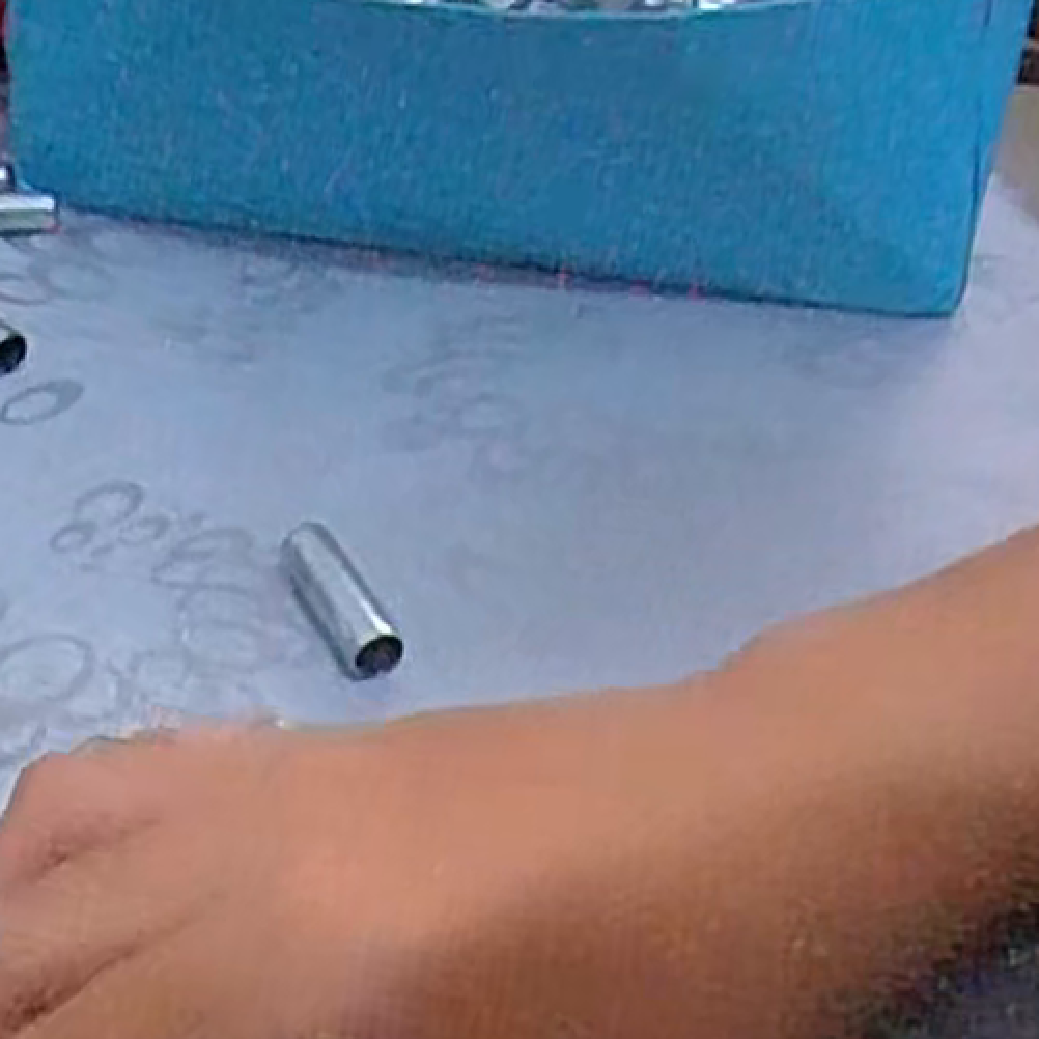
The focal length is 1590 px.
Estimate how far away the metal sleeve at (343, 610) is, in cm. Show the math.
Edges: (294, 528), (388, 673)
True size ≈ 3.6 cm
Apparent size = √((388 - 294)² + (673 - 528)²) = 173 px
Depth = focal length · true size / apparent size = 1590 · 3.6 / 173 = 33.1 cm
